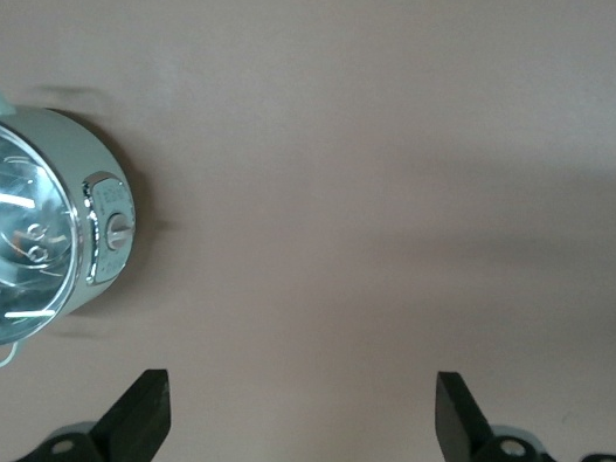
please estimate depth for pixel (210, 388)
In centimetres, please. 63.2 cm
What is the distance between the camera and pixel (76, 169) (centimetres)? 46.8 cm
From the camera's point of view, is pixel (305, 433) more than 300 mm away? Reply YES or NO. YES
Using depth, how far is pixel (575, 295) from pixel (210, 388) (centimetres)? 50.0 cm
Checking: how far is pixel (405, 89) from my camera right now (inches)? 20.5 in
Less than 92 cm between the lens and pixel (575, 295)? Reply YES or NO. YES
